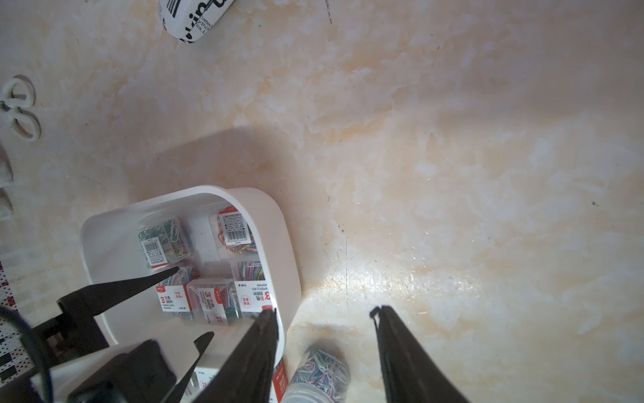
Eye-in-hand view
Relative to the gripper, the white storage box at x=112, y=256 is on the left.
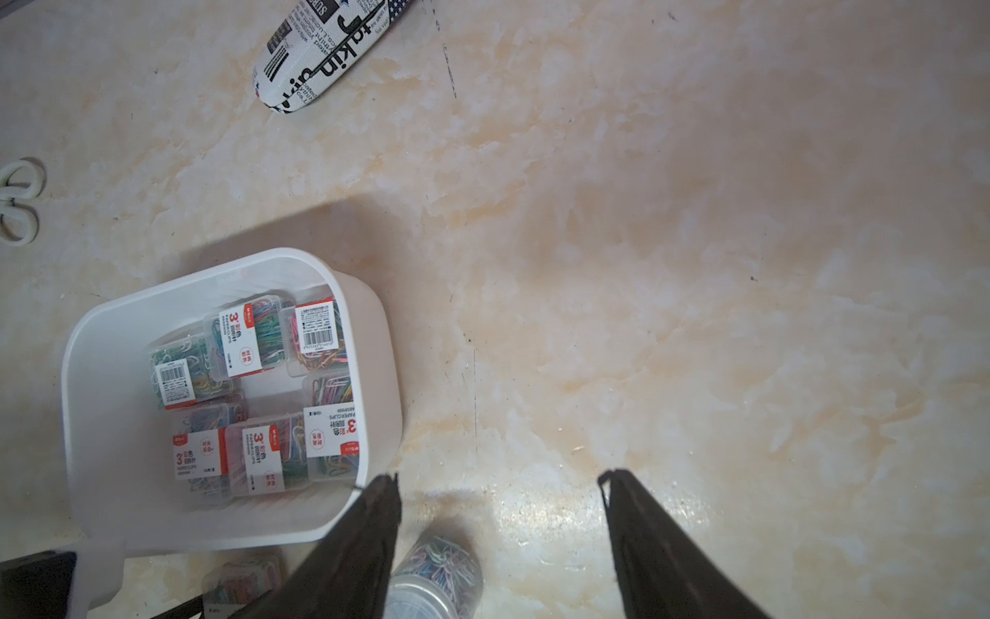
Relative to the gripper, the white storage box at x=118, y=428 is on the left.
